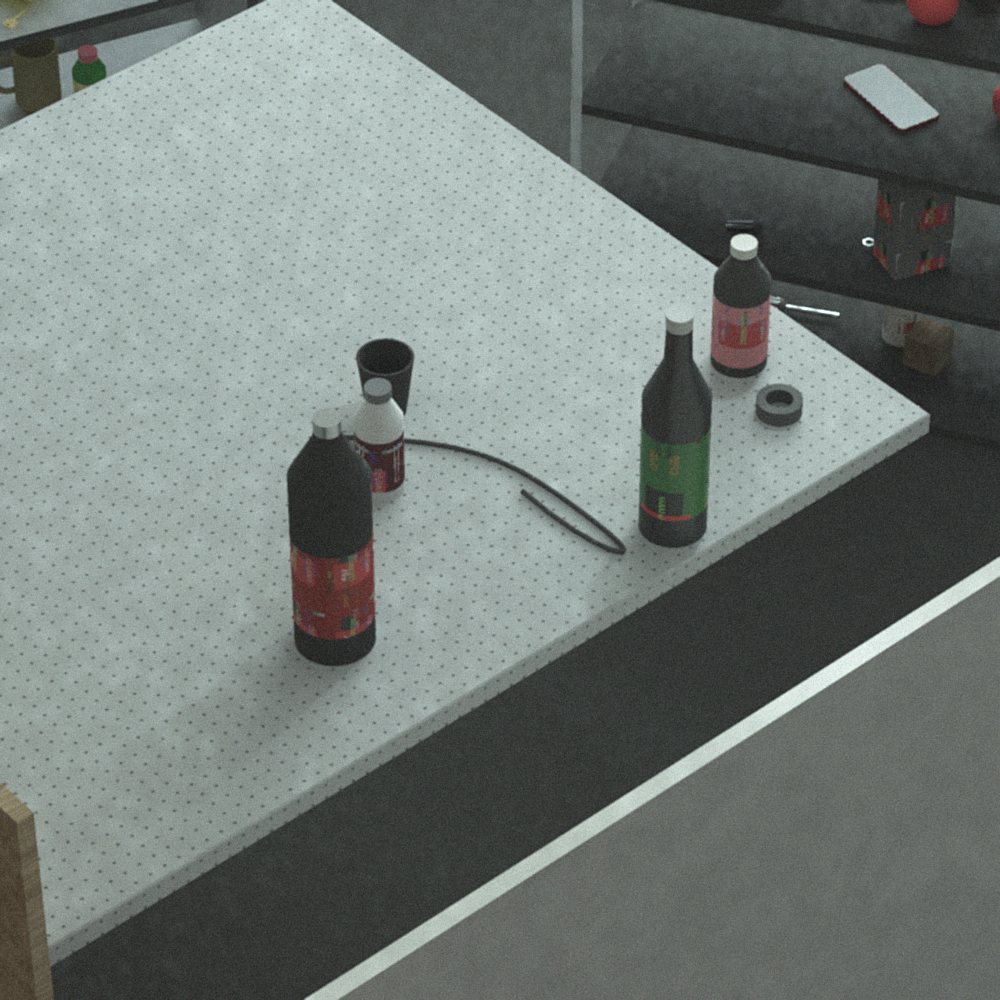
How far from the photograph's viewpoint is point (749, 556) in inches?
225.69

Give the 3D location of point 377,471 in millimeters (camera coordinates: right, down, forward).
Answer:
(-135, -31, 4657)

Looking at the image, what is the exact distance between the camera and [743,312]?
4.782 meters

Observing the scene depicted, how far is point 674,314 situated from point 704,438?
0.160m

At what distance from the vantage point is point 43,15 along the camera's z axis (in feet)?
20.538

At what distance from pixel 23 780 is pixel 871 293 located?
1.832 m

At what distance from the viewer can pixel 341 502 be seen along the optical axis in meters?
4.342

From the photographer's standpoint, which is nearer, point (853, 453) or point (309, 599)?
point (309, 599)

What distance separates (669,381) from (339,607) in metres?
0.427

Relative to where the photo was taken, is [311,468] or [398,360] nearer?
[311,468]

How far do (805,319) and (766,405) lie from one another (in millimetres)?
1316

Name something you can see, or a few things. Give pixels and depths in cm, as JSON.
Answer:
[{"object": "cup", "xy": [387, 366], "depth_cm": 479.7}, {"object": "bottle", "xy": [381, 440], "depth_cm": 462.7}]

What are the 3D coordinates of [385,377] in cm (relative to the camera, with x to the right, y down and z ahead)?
(-12.8, -13.7, 473.2)

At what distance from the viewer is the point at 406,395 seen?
187.98 inches

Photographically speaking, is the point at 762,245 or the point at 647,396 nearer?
the point at 647,396

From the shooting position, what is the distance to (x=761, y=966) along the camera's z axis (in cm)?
440.1

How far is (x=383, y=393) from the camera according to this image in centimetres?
460.3

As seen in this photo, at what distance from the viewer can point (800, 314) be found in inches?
239.78
